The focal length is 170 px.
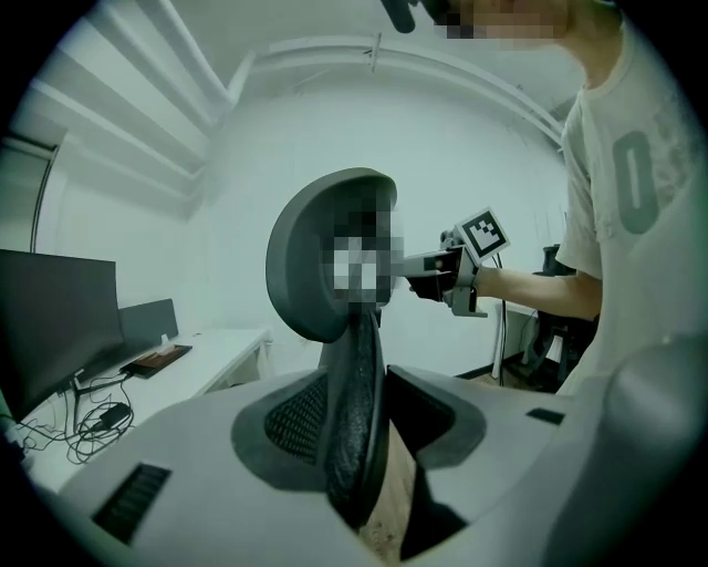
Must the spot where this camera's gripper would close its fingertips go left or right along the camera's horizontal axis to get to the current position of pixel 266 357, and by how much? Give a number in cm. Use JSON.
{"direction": "left", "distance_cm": 55.6}

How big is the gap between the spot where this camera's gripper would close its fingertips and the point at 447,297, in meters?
0.21

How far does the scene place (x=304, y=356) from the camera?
3.563ft

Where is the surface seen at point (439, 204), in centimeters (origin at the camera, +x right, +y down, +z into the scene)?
(59.8, -56.8, 102.9)

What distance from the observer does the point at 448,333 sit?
3.676 ft

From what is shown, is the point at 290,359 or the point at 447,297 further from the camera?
the point at 290,359

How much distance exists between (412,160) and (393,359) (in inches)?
56.60

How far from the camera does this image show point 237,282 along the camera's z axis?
1008mm

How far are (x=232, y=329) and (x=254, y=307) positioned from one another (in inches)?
10.42

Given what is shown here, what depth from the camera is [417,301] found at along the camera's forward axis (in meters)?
1.09

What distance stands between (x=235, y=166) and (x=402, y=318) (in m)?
1.64

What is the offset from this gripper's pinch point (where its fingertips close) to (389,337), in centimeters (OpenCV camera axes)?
(23.6, 30.4, 99.3)

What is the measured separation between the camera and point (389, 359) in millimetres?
1122

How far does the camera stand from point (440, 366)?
3.764ft

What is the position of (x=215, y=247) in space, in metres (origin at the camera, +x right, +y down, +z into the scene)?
(-0.988, -0.268, 0.969)

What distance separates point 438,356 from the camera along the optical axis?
1.14 metres

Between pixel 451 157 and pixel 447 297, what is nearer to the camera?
pixel 447 297

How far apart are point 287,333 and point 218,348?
0.45 m

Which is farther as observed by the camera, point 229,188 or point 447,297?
point 229,188

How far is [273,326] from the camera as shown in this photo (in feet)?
3.45

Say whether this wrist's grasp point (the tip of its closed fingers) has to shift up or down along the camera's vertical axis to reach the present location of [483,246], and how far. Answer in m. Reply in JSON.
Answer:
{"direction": "up", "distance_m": 0.108}

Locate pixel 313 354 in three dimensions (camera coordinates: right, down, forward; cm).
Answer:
(-28.2, 48.3, 108.9)

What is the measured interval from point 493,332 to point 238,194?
2246mm

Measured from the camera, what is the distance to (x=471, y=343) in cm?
113.8

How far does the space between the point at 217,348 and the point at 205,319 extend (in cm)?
56.6
